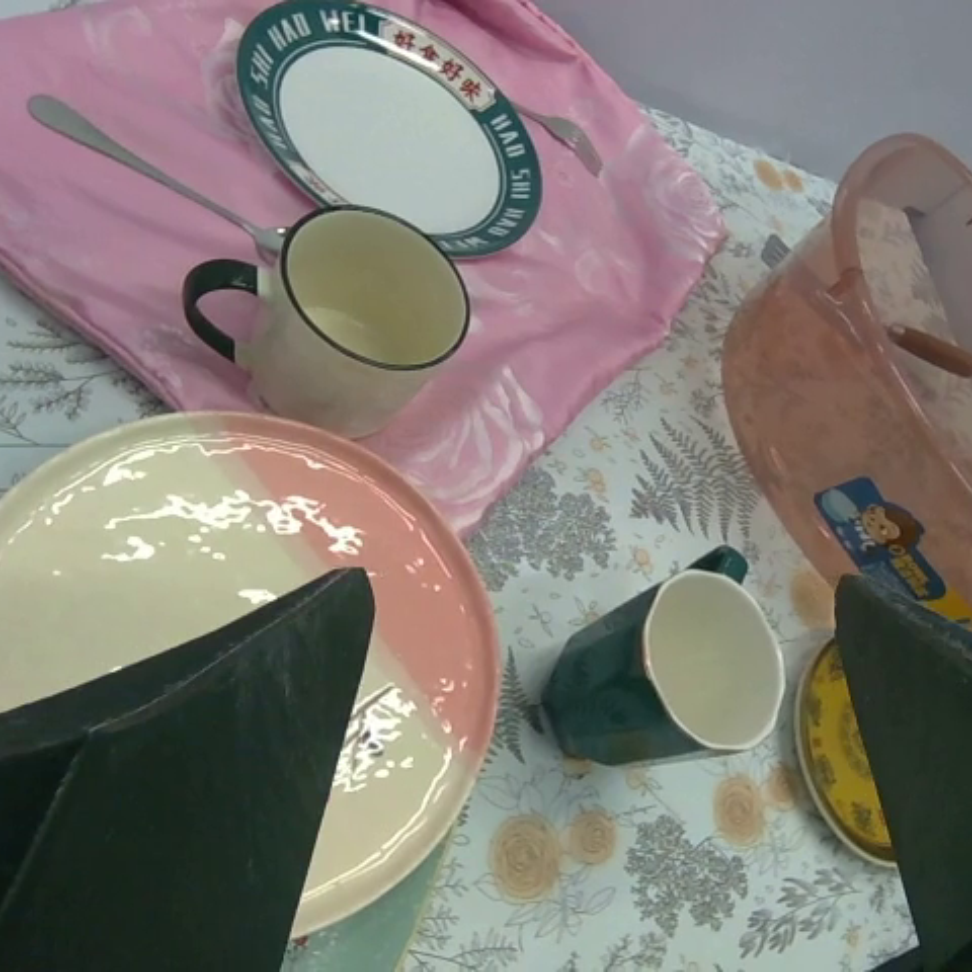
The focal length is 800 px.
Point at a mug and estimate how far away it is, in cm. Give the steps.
Position in the image: (365, 302)
Edges: (252, 381), (414, 228)
Size in pixels = sqrt((414 - 252)^2 + (381 - 228)^2) = 223 px
True size: about 11.0 cm
Distance from the camera = focal length * true size / size in pixels = 800 * 11.0 / 223 = 39.5 cm
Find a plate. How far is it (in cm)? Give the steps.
Position in the image: (373, 112)
Edges: (237, 58), (539, 182)
Size in pixels = sqrt((539 - 237)^2 + (182 - 58)^2) = 326 px
True size: about 19.7 cm
Distance from the camera = focal length * true size / size in pixels = 800 * 19.7 / 326 = 48.3 cm
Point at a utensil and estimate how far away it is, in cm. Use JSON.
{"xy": [49, 110], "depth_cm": 39.4}
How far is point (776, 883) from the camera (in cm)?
47.0
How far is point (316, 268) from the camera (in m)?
0.38
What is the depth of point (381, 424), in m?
0.42
